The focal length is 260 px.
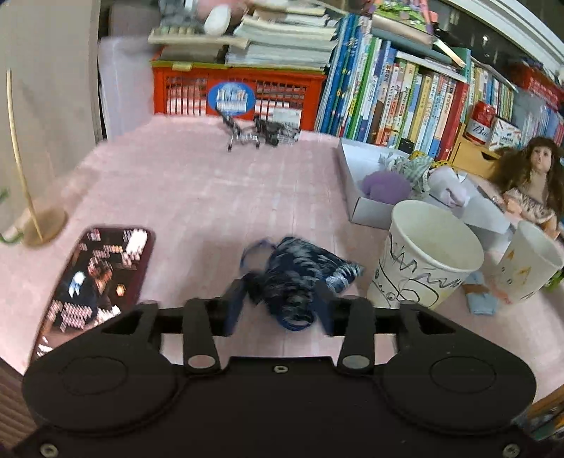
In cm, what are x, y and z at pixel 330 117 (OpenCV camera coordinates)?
(11.4, -23.4, 55.4)

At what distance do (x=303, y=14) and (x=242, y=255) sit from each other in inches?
20.19

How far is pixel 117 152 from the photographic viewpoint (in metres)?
0.374

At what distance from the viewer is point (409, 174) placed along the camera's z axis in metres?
0.352

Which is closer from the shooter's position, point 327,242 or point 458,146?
point 327,242

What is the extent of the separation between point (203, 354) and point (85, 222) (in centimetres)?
26.5

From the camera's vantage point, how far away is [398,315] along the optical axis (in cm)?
8.4

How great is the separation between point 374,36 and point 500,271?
0.523m

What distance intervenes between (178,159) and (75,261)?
0.236m

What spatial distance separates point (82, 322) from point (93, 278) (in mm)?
41

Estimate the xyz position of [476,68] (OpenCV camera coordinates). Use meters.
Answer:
(0.528, -0.414, 0.467)

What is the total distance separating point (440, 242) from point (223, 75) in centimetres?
51.0

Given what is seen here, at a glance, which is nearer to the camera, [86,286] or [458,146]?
[86,286]

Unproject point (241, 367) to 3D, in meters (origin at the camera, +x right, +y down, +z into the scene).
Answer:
(-0.010, 0.037, 0.059)

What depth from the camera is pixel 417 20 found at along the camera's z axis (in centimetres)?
44.8

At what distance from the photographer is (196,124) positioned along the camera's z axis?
51.2cm

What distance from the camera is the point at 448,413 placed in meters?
0.036

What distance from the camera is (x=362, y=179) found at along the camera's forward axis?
0.402m

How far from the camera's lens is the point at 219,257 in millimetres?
231

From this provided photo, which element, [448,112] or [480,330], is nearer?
[480,330]

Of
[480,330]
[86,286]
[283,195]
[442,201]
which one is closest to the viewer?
[86,286]

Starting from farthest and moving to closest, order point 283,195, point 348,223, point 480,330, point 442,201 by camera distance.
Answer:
point 442,201 > point 283,195 > point 348,223 > point 480,330

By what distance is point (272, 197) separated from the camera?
0.323 metres
